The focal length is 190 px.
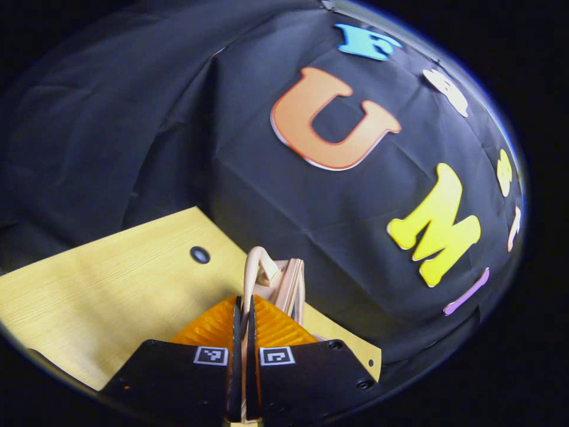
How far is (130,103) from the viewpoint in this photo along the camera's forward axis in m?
0.303

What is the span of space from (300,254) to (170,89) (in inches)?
26.03

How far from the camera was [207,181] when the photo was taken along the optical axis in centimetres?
51.4

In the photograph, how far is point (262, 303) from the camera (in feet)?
0.396

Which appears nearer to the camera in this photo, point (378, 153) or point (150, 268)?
point (150, 268)

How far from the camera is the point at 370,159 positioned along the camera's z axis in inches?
16.87

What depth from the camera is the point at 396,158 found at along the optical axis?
41.4 centimetres

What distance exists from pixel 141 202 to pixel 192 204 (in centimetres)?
22.2

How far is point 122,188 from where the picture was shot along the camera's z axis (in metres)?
0.454

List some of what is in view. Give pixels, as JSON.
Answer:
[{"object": "pale looped handle", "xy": [259, 270]}]

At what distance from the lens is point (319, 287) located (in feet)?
1.705

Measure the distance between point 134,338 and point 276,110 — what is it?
24.63 inches

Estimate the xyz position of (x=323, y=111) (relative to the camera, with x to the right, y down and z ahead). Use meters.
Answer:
(0.113, -0.297, 0.421)

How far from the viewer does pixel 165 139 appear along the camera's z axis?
464 millimetres

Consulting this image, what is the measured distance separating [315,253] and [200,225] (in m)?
0.329

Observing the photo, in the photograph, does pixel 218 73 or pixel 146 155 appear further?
pixel 146 155

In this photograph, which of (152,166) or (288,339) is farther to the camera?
(152,166)

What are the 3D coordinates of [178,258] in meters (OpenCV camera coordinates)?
(-0.221, 0.110, 0.344)
